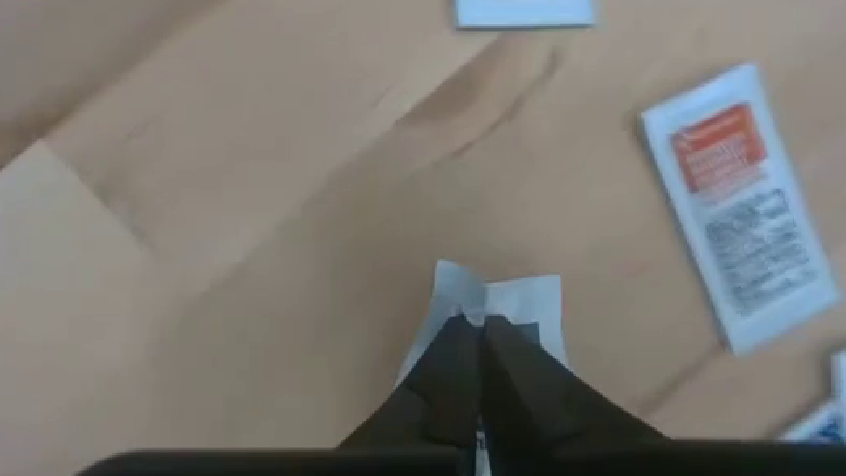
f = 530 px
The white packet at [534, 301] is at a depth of 12 cm.
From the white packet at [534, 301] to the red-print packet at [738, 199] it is 5 cm.
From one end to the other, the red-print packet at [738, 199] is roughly 6 cm.
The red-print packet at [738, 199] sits 12 cm from the camera.
